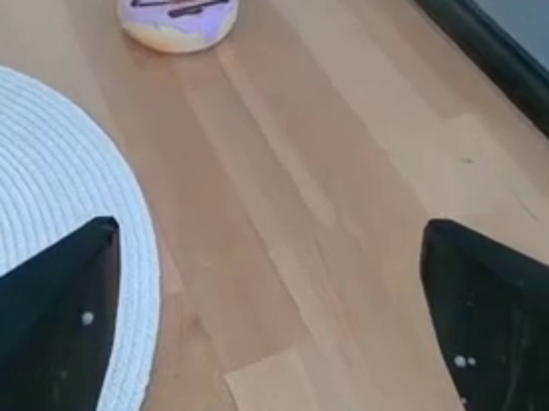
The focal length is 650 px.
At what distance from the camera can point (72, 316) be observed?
0.087 meters

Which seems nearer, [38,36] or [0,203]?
[0,203]

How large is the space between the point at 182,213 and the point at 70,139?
85 millimetres

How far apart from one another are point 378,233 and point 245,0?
0.699 ft

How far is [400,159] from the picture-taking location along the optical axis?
15.49 inches

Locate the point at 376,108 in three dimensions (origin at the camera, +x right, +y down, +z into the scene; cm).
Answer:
(6.4, -6.3, 41.7)

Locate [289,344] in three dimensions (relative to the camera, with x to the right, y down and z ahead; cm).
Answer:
(0.6, 6.6, 32.0)

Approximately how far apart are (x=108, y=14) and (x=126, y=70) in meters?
0.062

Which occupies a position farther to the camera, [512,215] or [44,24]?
[44,24]

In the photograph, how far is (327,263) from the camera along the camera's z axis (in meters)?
0.348

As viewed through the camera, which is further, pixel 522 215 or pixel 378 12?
pixel 378 12

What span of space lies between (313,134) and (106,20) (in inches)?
6.83

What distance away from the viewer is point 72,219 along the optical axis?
344mm

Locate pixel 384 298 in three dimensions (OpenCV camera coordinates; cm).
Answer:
(5.5, 4.7, 34.0)

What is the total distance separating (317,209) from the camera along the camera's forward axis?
1.205 feet

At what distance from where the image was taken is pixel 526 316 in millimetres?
80

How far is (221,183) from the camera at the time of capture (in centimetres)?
37.1

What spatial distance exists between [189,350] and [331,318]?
72 mm

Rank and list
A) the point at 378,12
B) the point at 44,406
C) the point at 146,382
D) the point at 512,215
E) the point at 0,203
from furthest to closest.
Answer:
the point at 378,12
the point at 512,215
the point at 0,203
the point at 146,382
the point at 44,406

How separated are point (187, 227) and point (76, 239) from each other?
256mm

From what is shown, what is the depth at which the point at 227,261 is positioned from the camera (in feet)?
1.121

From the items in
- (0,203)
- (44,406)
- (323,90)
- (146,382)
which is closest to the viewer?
(44,406)

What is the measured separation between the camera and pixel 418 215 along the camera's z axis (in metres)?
0.371
